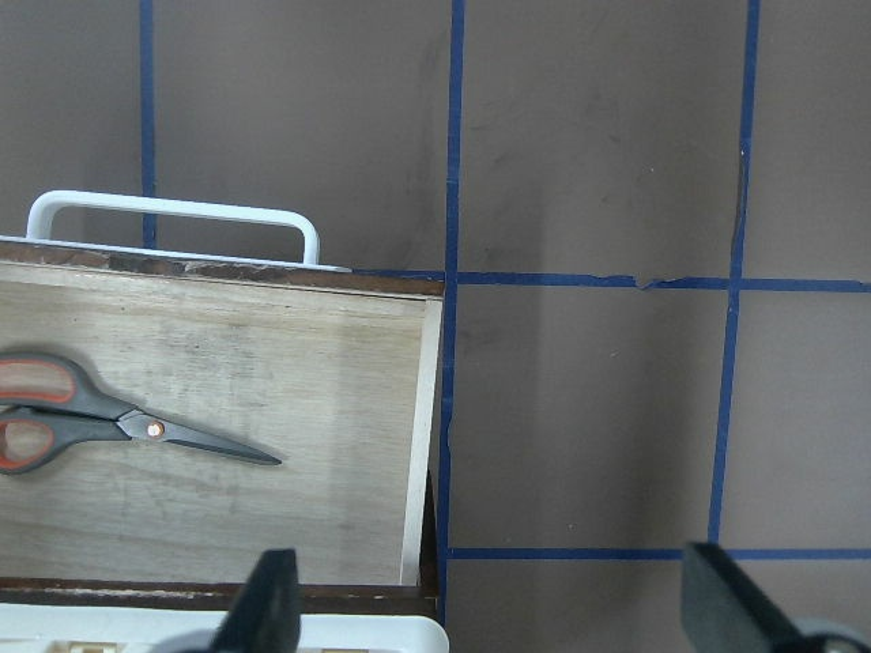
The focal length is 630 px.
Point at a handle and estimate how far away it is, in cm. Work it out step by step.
Position in the image: (34, 380)
Edges: (63, 409), (71, 361)
Apparent size = √((71 - 63)² + (409 - 361)²) = 49 px
Real size ≈ 3.0 cm
Depth = focal length × real size / apparent size = 630 × 3.0 / 49 = 38.6 cm
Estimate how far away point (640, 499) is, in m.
0.548
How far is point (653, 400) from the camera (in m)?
0.538
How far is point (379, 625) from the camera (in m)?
0.321
